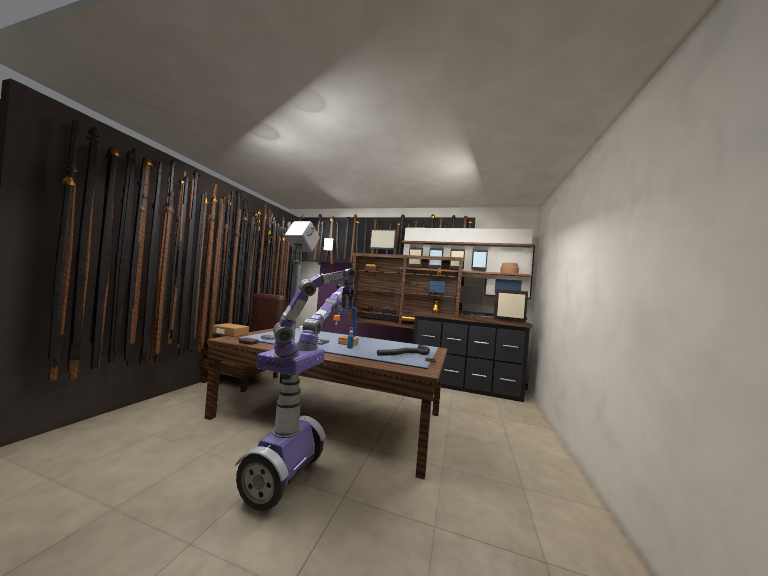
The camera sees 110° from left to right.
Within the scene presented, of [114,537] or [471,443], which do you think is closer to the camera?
[114,537]

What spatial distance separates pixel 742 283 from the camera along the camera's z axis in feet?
3.631

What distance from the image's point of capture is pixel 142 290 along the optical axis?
283.4cm

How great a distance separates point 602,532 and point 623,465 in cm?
42.7

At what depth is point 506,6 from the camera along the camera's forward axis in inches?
56.27

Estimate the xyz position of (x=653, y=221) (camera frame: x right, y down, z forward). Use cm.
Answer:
(166.7, -41.1, 167.3)

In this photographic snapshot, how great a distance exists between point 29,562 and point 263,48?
10.032ft

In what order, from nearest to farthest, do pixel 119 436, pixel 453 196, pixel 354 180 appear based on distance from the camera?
pixel 119 436 < pixel 354 180 < pixel 453 196

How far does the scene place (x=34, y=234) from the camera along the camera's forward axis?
210.0 cm

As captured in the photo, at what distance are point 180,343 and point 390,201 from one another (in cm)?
361.7

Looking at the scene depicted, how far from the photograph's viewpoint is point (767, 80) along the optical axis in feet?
3.518

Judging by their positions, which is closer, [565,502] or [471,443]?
[565,502]

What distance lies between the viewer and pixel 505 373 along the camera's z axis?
3818 mm

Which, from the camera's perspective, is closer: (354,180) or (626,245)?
(626,245)

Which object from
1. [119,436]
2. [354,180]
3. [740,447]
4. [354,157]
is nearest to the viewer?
[740,447]

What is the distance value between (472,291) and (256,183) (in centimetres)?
388.1

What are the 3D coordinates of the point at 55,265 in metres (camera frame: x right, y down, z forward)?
(-2.535, -0.174, 2.087)

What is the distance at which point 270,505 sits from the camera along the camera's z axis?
1608 millimetres

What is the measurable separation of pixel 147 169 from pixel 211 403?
2355 mm

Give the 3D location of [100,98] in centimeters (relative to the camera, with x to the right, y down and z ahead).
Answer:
(-261.1, -174.5, 249.0)

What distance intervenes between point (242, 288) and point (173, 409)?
168.0 cm

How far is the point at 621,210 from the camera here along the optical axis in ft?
6.683

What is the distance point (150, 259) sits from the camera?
2.693 meters
